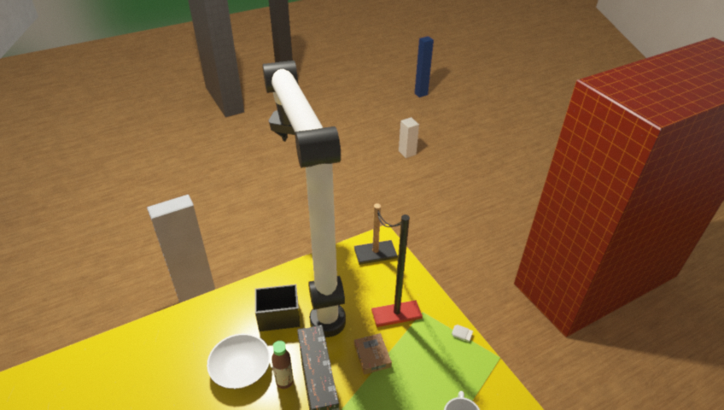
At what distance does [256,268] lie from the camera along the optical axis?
2760 millimetres

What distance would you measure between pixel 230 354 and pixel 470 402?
60.4cm

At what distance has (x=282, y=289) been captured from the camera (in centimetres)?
145.7

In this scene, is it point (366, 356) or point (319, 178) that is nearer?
point (319, 178)

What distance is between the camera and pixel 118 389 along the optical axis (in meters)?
1.31

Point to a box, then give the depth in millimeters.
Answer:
(317, 370), 1185 millimeters

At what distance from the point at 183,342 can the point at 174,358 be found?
47mm

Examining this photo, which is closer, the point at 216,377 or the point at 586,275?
the point at 216,377

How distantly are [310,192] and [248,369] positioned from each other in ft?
1.68

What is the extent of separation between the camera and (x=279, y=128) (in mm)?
1507

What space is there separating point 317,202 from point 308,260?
51.4cm

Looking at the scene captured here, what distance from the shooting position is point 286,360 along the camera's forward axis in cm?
125.0

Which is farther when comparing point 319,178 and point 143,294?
point 143,294

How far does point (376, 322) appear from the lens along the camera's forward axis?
1.45m

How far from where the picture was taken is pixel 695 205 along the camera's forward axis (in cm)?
227.1

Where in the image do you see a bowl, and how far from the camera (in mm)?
[238,360], 1367 mm

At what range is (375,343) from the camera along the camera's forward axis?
1.38 metres

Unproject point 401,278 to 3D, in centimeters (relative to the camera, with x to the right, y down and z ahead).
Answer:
(10.0, 18.6, 136.6)

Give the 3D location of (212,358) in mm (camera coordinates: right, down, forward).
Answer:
(-371, 380, 1341)

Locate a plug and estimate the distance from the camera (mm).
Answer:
[462, 333], 1425 mm

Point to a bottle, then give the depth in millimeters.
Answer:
[282, 366], 1249 millimeters
